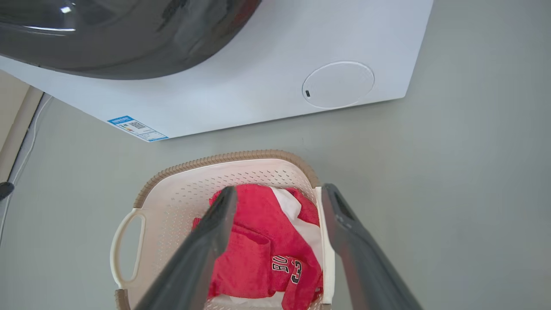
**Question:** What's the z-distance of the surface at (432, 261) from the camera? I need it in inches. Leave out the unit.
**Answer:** 11.1

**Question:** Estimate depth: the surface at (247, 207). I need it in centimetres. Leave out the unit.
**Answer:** 31.3

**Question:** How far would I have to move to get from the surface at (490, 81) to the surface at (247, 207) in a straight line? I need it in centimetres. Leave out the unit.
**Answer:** 44.3

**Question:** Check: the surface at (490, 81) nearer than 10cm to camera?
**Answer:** No.

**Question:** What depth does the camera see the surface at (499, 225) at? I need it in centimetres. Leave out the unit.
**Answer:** 26.6

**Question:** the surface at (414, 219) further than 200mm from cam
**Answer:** Yes.

